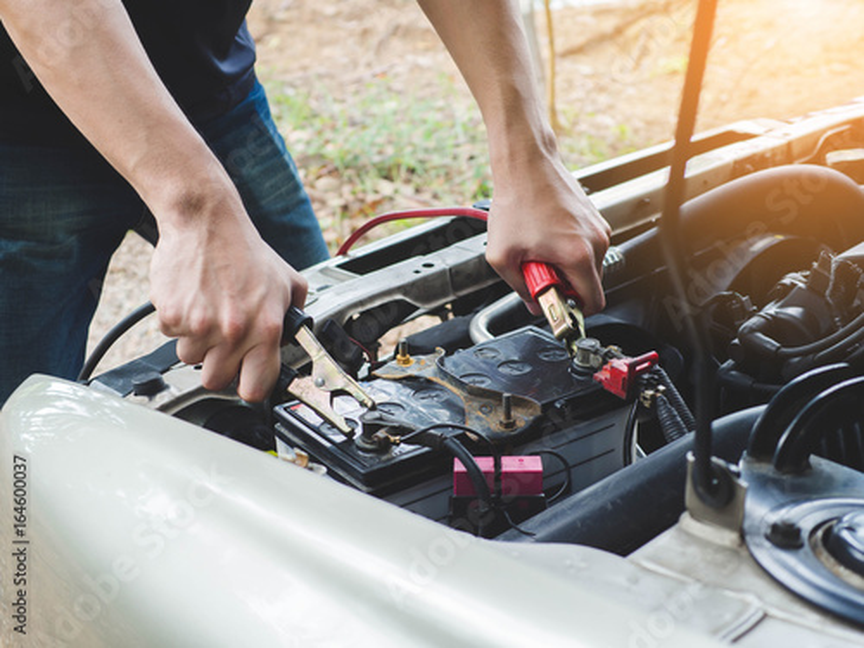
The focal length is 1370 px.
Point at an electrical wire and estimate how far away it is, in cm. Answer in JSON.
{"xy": [406, 216], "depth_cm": 139.4}
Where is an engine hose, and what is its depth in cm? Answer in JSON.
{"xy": [674, 398], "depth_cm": 106.5}
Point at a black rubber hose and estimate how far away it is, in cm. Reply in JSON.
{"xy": [633, 496], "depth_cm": 92.9}
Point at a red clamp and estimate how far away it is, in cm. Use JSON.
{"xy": [545, 279], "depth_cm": 110.5}
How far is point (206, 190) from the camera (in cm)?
99.3
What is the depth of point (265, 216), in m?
1.50
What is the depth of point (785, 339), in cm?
110.0
